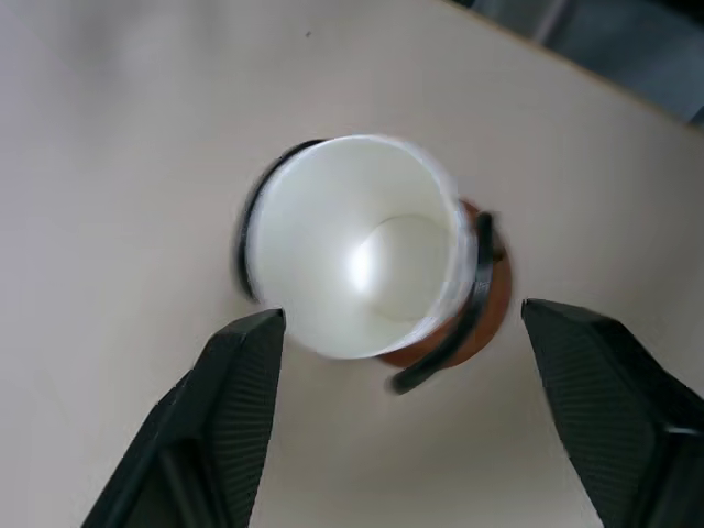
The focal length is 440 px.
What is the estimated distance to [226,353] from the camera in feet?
0.24

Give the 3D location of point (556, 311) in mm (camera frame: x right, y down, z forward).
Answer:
(41, 9, 87)

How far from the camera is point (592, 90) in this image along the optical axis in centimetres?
23.9

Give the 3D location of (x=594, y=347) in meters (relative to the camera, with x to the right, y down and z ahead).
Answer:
(0.041, 0.014, 0.072)

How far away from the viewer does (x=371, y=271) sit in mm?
226

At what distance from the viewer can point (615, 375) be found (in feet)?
0.22

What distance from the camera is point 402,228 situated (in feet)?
0.74

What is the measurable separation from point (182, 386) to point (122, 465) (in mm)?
13

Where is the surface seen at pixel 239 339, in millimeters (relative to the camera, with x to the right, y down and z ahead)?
(-20, 13, 76)

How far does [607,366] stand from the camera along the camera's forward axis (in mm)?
69

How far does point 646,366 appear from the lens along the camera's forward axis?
6.7 centimetres

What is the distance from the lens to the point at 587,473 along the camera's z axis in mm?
76

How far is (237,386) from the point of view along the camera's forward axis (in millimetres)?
70
